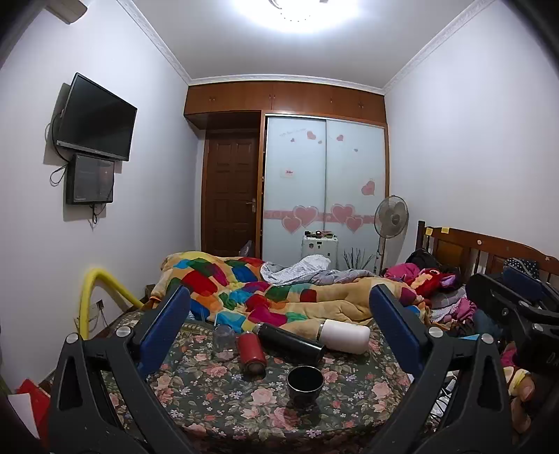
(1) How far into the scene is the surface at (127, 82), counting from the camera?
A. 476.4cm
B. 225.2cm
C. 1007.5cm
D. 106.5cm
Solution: D
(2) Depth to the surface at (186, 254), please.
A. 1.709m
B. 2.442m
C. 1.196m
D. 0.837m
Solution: C
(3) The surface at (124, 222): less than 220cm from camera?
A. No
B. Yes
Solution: B
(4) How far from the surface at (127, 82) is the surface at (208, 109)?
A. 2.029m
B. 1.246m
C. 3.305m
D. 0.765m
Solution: B
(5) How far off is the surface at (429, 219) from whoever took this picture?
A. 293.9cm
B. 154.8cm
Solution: B
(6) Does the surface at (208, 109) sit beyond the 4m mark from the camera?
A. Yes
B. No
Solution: B
